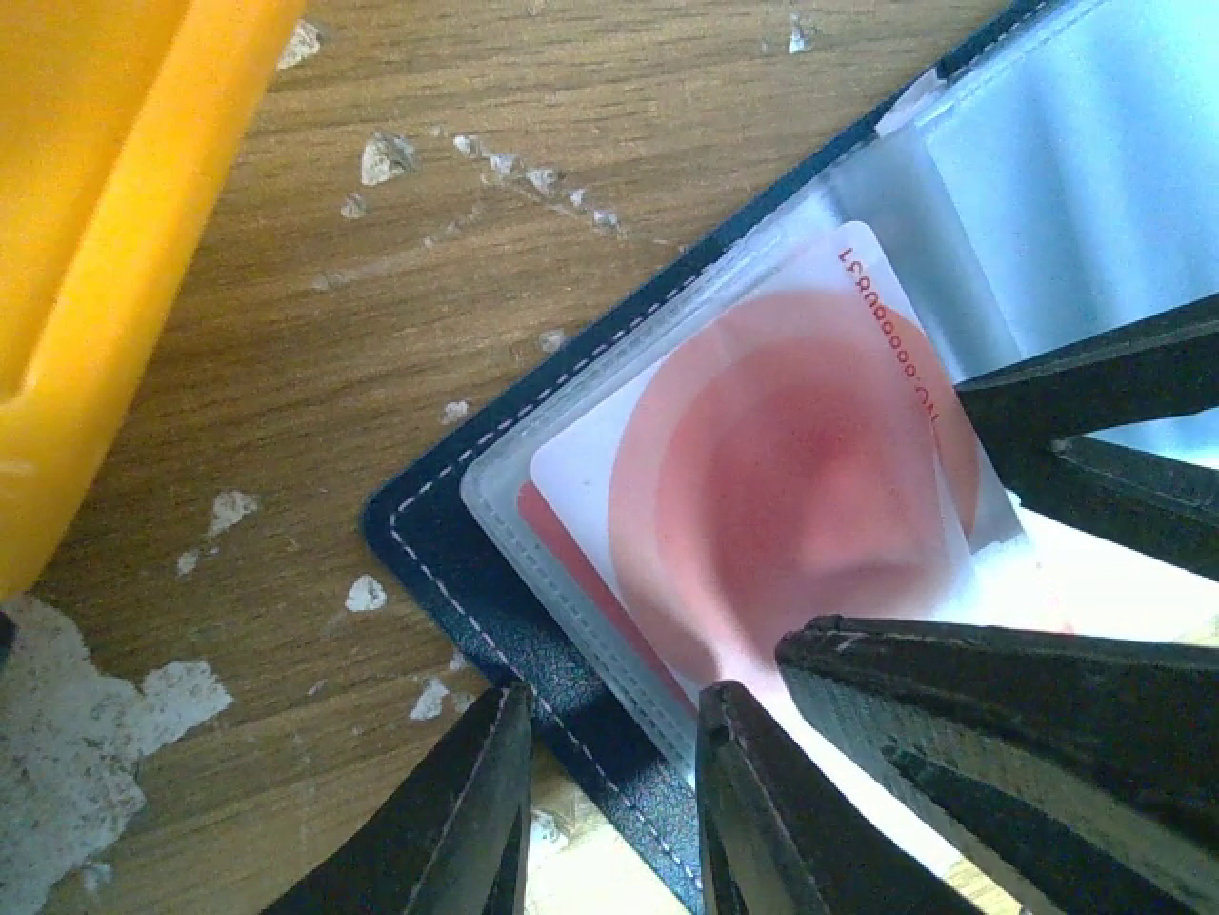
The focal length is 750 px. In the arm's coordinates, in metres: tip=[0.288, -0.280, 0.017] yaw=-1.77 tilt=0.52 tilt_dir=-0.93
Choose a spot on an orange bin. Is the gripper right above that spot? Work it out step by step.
Orange bin: pixel (128, 96)
Going straight down, the gripper lands at: (605, 725)
Offset right in the image ≈ -0.044 m
Offset up in the image ≈ 0.062 m
Image right, in the arm's axes = (cos(yaw), sin(yaw)) = (cos(-1.77), sin(-1.77)) = (-0.198, -0.980)
Image up, in the arm's axes = (-sin(yaw), cos(yaw)) = (0.980, -0.198)
Move = offset right · image right + offset up · image up = -0.044 · (-0.198, -0.980) + 0.062 · (0.980, -0.198) = (0.069, 0.031) m
Target = tip + move = (0.288, -0.280) + (0.069, 0.031) = (0.357, -0.249) m
Distance to move = √(0.069² + 0.031²) = 0.076 m
Lined up (within 0.02 m)? 0.076 ≥ 0.02, so no
